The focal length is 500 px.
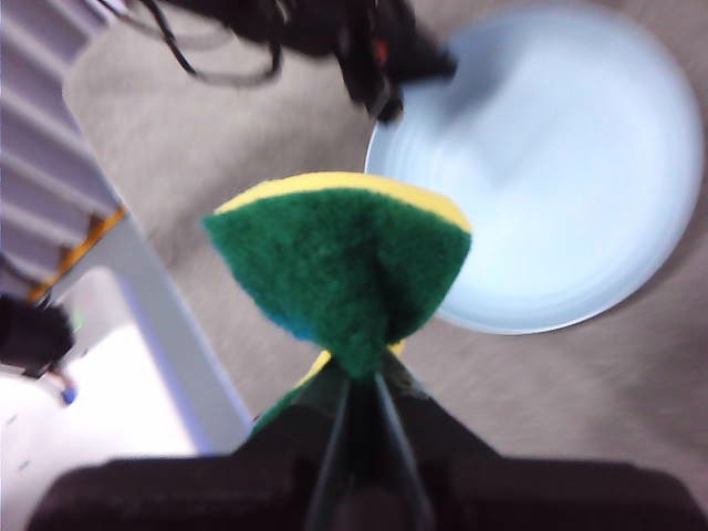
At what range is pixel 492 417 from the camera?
32.3cm

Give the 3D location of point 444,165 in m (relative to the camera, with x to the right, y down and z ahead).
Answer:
(0.063, -0.077, 0.388)

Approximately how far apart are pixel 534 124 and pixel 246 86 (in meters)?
0.297

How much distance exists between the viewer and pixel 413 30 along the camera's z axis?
0.339m

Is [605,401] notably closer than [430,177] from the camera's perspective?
Yes

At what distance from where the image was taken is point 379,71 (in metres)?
0.341

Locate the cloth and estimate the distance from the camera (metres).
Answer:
(337,266), 0.106 metres

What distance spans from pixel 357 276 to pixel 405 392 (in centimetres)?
2.6

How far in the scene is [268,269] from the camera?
0.109m

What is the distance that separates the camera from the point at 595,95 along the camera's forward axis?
35.1 cm

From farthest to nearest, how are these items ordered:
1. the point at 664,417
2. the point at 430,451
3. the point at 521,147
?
1. the point at 521,147
2. the point at 664,417
3. the point at 430,451

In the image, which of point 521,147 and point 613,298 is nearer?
point 613,298

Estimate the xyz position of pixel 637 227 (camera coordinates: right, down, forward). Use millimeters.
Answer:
(172, -23, 314)

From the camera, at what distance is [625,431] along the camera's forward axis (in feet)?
0.957

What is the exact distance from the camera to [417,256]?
0.371ft

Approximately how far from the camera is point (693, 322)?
297mm

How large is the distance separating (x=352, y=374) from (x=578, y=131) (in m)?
0.313

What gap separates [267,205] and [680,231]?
30.0cm
